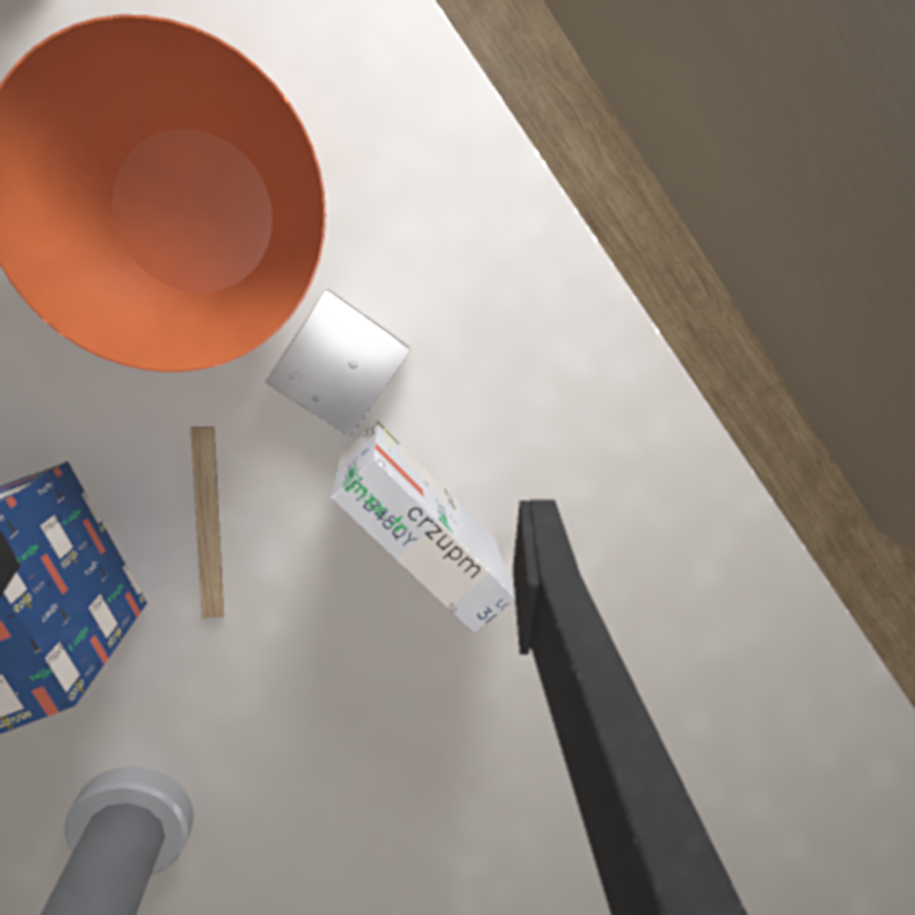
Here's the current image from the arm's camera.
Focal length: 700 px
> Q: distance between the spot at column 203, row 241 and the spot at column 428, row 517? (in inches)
approximately 9 inches
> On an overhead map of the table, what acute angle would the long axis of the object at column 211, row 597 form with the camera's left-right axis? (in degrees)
approximately 88°
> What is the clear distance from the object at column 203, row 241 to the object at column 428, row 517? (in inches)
approximately 3 inches
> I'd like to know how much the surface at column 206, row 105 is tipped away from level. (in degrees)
approximately 53°
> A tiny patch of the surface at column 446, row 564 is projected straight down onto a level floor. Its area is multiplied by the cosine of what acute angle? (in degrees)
approximately 0°
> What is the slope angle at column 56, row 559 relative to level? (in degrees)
approximately 90°
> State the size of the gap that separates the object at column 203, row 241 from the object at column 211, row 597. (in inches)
approximately 3 inches
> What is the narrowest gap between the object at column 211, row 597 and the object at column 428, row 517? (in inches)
approximately 3 inches
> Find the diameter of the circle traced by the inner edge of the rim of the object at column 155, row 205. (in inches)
approximately 7 inches
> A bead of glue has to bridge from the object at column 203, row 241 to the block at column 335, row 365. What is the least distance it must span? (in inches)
approximately 1 inch
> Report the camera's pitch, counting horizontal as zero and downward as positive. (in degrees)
approximately 73°
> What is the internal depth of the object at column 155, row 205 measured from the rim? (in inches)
approximately 3 inches
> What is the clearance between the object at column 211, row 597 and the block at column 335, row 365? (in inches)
approximately 2 inches
